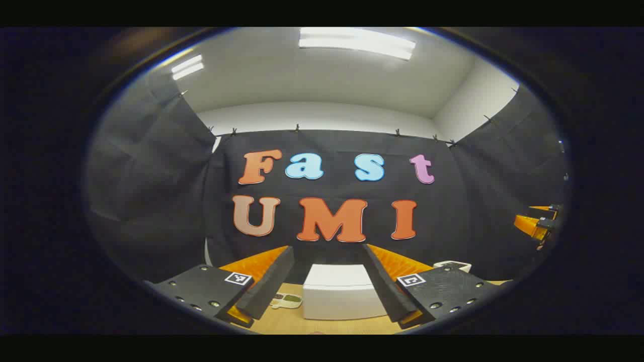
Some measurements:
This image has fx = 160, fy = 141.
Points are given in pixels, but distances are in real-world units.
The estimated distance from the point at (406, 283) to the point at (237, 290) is 84 millimetres.
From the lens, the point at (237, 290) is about 53 millimetres away.
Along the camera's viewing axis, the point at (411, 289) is 52 millimetres out.
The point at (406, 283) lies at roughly 59 millimetres from the camera.
